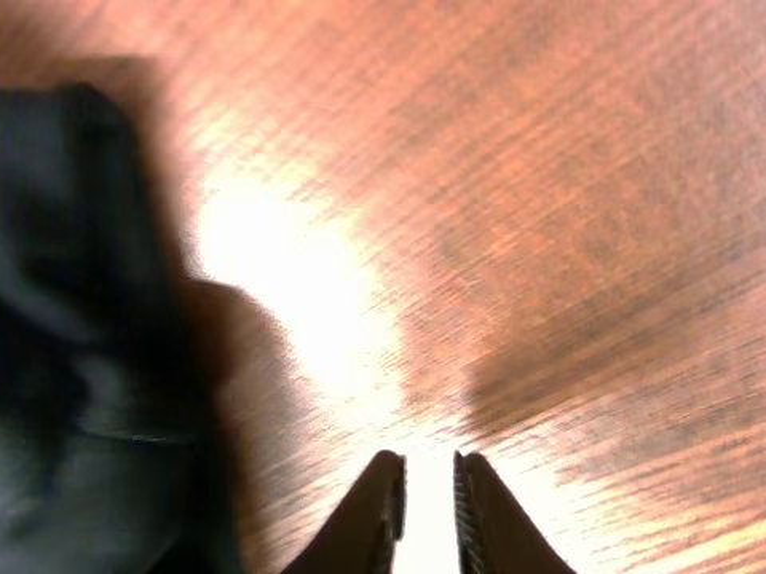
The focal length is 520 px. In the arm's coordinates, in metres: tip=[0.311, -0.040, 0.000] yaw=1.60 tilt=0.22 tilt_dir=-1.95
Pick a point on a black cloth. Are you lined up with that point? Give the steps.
Black cloth: pixel (74, 479)
Where the gripper would land: (439, 439)
Offset right in the image: about -0.079 m
Offset up in the image: about -0.014 m
Image right, in the arm's axes = (cos(yaw), sin(yaw)) = (cos(1.60), sin(1.60)) = (-0.029, 1.000)
Image up, in the arm's axes = (-sin(yaw), cos(yaw)) = (-1.000, -0.029)
Move = offset right * image right + offset up * image up = -0.079 * (-0.029, 1.000) + (-0.014) * (-1.000, -0.029) = (0.016, -0.079) m
Goal = tip + move = (0.311, -0.040) + (0.016, -0.079) = (0.327, -0.119) m
Length of the move = sqrt(0.016^2 + (-0.079)^2) = 0.081 m
Lined up (within 0.02 m)? 0.081 >= 0.02, so no
